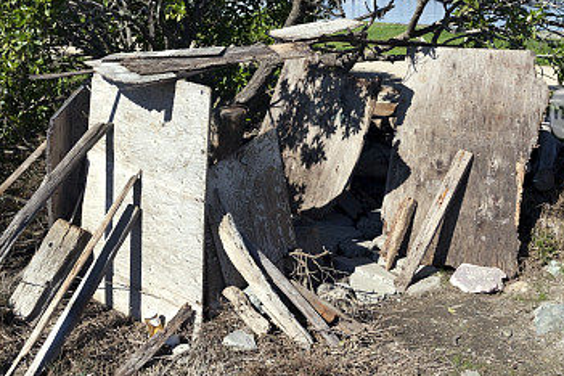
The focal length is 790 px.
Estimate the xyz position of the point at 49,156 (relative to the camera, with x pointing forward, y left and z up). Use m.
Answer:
(7.21, 2.15, 0.29)

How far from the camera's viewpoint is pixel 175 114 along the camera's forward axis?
676 cm

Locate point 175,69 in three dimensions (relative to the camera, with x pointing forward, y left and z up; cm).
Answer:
(685, 94, 104)

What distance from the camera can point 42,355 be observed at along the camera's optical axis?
20.3ft

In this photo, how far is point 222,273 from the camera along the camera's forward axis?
281 inches

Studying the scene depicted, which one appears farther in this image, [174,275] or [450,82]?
[450,82]

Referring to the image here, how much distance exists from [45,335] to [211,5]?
4.31m

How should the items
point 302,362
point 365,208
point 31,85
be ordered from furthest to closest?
1. point 365,208
2. point 31,85
3. point 302,362

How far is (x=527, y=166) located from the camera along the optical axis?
8605 mm

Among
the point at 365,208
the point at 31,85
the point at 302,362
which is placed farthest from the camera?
the point at 365,208

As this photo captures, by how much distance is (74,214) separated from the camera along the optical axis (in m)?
7.63

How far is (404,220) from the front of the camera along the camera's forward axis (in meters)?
8.46

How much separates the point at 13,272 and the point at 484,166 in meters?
4.96

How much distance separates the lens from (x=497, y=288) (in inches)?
315

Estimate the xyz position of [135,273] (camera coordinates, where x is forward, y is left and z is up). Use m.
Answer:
(7.17, 1.32, -0.76)

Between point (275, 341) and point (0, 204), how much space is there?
3660 mm

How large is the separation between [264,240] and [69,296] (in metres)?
1.85

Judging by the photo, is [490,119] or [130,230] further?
[490,119]

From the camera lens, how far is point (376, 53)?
373 inches

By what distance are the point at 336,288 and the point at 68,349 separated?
104 inches

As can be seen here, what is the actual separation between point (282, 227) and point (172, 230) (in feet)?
4.29

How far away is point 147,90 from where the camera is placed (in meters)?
6.99
